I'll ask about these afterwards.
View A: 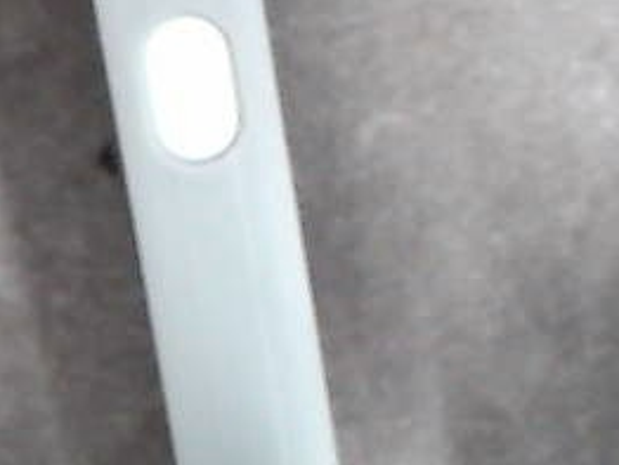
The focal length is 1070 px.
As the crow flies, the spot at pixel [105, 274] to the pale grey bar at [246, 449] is 3.3 cm.
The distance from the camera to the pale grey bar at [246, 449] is 12.2 cm.
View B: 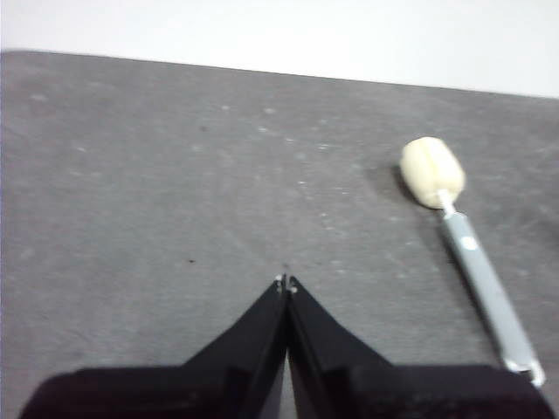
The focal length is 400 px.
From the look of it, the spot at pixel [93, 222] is 32.9 cm from the camera.
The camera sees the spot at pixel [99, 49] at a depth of 69.7 cm.
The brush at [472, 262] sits 32.4 cm from the camera.
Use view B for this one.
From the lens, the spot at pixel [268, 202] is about 38.8 cm away.
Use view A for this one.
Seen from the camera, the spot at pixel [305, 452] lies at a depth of 12.4 cm.
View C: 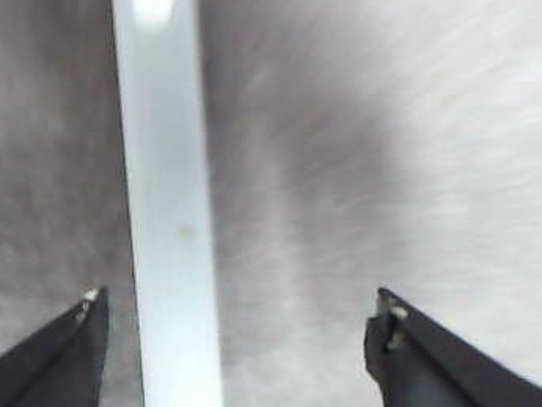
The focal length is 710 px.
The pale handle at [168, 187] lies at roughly 17.0 cm from the camera.
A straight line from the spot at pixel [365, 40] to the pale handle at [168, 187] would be 7.6 cm long.
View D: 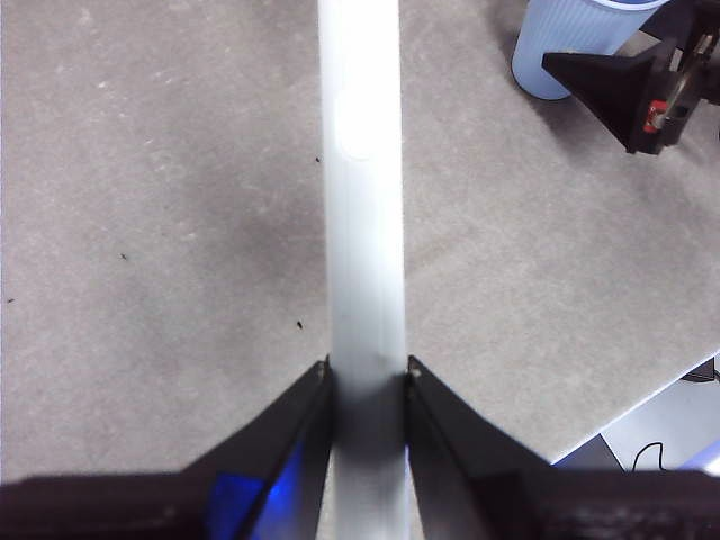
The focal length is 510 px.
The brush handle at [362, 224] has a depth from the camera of 11.4 cm.
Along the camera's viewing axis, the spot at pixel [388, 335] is 11.5 cm out.
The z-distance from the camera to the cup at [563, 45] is 34.3 cm.
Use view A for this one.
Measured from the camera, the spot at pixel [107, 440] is 13.6 cm away.
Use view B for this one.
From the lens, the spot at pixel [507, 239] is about 39.2 cm away.
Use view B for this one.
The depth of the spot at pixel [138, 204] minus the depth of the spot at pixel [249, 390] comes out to 28.5 cm.
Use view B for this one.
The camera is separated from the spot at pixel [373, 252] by 34.5 cm.
